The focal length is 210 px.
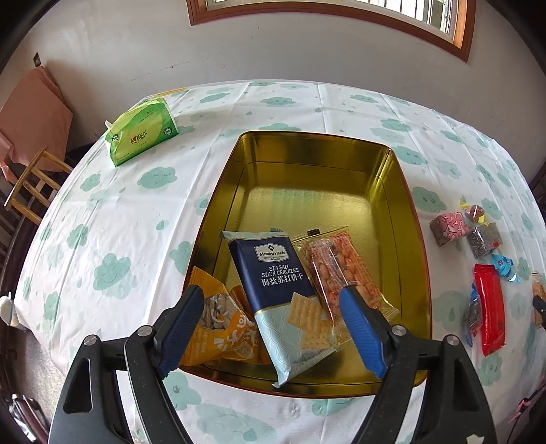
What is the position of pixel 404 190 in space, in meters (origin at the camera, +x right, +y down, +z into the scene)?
(0.126, -0.040, 0.169)

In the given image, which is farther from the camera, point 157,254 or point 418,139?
point 418,139

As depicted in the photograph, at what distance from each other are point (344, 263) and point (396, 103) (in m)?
0.462

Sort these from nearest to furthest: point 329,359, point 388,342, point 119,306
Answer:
point 388,342 < point 329,359 < point 119,306

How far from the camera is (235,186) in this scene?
22.7 cm

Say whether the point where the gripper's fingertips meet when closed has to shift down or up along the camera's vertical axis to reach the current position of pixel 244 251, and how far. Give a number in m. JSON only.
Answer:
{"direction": "up", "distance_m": 0.021}

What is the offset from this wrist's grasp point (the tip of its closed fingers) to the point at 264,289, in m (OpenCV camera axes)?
(-0.005, 0.005, 0.011)

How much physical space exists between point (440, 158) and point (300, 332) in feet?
1.206

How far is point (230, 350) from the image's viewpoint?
0.411 feet

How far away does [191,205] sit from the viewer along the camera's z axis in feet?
0.757

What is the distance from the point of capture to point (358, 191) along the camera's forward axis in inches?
9.02

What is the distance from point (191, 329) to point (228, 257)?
0.369ft

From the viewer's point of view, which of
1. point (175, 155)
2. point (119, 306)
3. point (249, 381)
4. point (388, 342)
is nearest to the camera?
point (388, 342)

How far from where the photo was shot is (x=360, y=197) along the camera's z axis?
0.225m

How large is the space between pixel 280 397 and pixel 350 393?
6.5cm

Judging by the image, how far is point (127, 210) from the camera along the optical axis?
236mm

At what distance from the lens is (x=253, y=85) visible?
41.9 centimetres

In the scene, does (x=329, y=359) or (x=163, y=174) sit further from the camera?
(x=163, y=174)

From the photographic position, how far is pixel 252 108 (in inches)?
13.63

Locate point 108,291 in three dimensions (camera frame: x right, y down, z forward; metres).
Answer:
(-0.185, 0.067, 0.178)

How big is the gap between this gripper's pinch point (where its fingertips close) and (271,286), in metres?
0.016

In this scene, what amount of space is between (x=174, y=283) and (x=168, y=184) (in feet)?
0.458

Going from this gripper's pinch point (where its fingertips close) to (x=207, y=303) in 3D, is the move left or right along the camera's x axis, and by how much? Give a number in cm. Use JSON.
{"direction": "left", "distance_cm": 4.4}

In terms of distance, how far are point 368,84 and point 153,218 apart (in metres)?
1.195

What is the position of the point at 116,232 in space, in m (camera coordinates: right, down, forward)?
(-0.201, 0.001, 0.219)

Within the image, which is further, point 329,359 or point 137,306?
point 137,306

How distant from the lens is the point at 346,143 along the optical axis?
0.209m
